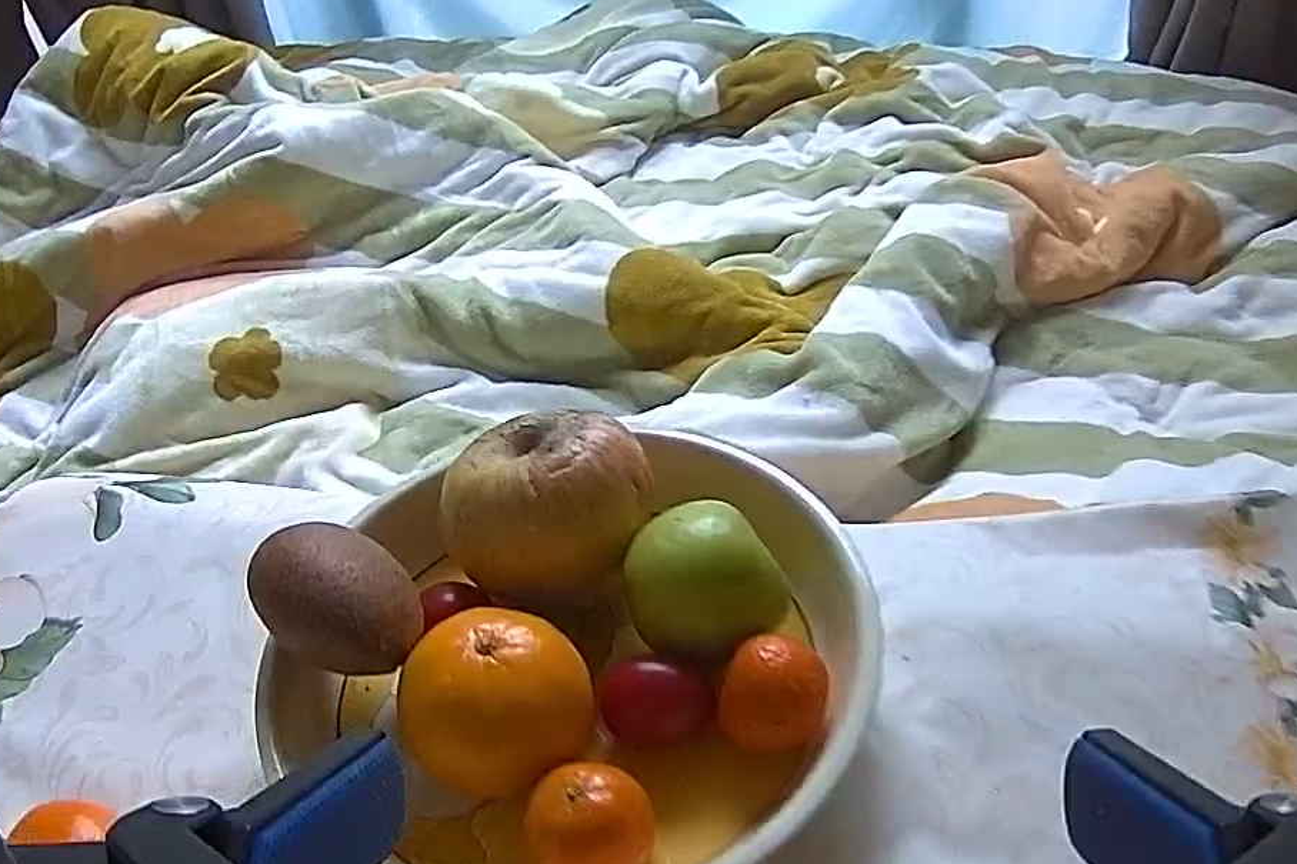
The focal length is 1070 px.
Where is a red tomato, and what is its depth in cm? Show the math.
Pixel: (652, 697)
Edge pixels: (599, 701), (713, 701)
Span in the image = 713 - 599 = 114 px
True span: about 3.3 cm
Distance from the camera = focal length * true span / span in the image = 1070 * 3.3 / 114 = 31.0 cm
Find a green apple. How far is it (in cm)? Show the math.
Pixel: (707, 587)
Edge pixels: (631, 618), (763, 544)
Span in the image = sqrt((763 - 631)^2 + (618 - 544)^2) = 151 px
True span: about 4.5 cm
Distance from the camera = focal length * true span / span in the image = 1070 * 4.5 / 151 = 31.9 cm
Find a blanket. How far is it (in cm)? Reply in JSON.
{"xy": [207, 259], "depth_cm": 87.5}
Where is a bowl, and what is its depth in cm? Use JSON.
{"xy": [834, 594], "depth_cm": 33.2}
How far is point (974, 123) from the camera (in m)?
0.969
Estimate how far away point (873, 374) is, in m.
0.642
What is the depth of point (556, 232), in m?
0.830
